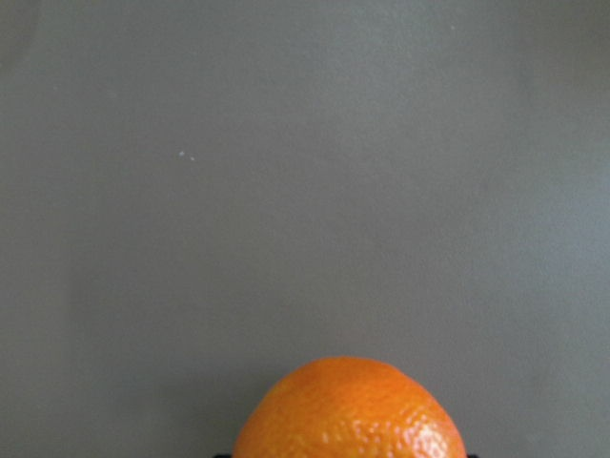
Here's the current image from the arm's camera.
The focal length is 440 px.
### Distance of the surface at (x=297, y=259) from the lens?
17.5 centimeters

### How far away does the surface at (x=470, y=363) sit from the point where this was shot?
17.2 centimeters

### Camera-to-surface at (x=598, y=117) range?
18.3 centimeters

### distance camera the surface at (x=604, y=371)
17.2 centimeters

